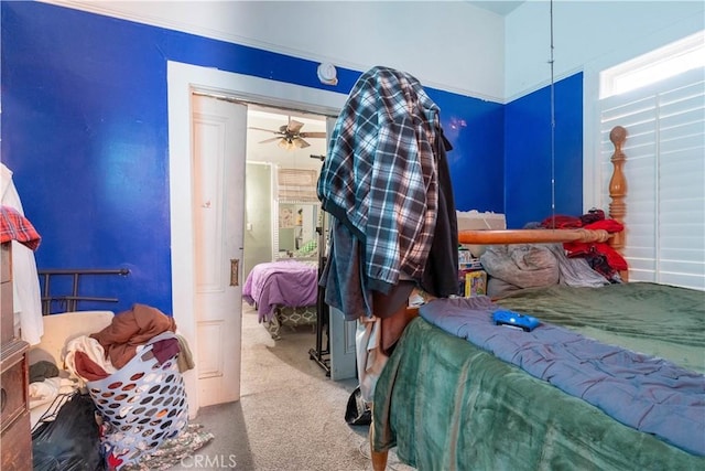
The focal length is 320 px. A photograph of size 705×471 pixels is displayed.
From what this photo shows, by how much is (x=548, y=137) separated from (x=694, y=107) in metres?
0.86

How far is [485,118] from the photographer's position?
9.15 feet

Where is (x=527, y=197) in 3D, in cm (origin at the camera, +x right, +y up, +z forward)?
(145, 31, 265)

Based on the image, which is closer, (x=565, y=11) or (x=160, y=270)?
(x=160, y=270)

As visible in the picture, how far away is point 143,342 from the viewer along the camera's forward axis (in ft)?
5.37

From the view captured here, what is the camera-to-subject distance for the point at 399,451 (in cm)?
115

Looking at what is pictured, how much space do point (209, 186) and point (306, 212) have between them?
11.5 ft

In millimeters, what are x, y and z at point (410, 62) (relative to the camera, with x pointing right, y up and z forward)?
(447, 1338, 2461)

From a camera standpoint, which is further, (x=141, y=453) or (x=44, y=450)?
(x=141, y=453)

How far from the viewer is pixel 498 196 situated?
112 inches

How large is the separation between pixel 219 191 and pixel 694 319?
2.36 metres

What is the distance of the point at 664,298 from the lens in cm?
138

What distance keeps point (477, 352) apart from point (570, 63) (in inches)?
95.9

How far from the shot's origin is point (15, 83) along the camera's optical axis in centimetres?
156

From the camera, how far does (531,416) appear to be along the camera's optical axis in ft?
2.22

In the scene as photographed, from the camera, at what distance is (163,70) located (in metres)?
1.83

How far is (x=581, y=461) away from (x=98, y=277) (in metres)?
2.15

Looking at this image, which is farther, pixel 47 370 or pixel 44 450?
pixel 47 370

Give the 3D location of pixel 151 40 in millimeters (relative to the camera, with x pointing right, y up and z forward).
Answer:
(-1136, 1102, 1798)

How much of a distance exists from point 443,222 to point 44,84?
207 cm

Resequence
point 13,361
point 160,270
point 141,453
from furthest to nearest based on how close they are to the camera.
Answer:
1. point 160,270
2. point 141,453
3. point 13,361

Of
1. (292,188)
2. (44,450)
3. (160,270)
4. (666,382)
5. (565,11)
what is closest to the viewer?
(666,382)

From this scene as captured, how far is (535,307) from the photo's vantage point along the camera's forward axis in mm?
1281
